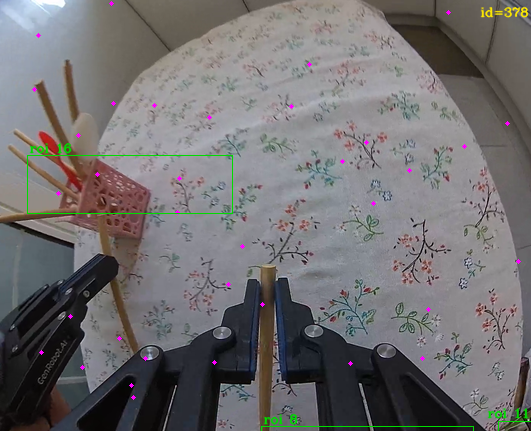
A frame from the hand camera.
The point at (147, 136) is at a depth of 14 in.
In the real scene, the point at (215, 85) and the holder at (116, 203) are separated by 9 in, point to point.
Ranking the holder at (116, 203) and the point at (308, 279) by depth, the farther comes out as the holder at (116, 203).
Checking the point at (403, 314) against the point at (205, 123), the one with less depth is the point at (403, 314).
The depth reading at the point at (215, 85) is 13 in.
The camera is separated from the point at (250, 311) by 4 in.
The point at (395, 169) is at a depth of 8 in.
